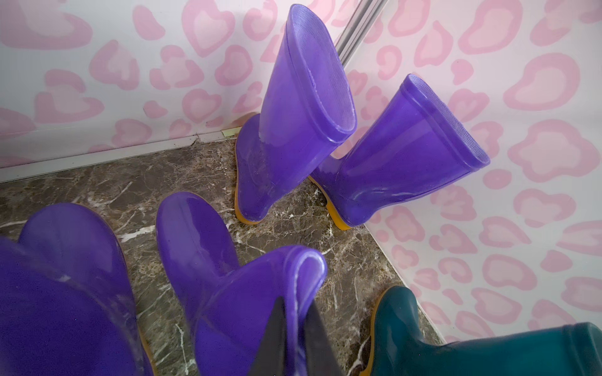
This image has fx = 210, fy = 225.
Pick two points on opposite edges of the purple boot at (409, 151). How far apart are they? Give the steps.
Real size: about 27.1 cm
Edges: (331, 217), (453, 115)
Size in pixels = sqrt((453 - 331)^2 + (217 - 115)^2) = 159 px
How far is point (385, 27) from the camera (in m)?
0.42
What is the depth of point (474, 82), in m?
0.35
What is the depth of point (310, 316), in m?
0.08
